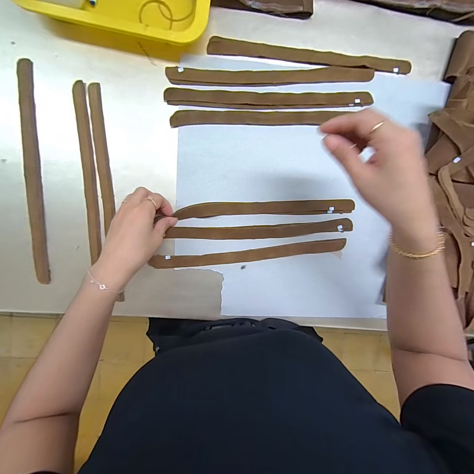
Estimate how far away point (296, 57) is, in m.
0.37
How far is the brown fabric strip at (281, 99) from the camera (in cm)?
36.9
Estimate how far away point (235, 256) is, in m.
0.39
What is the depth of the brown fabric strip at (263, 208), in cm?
38.4
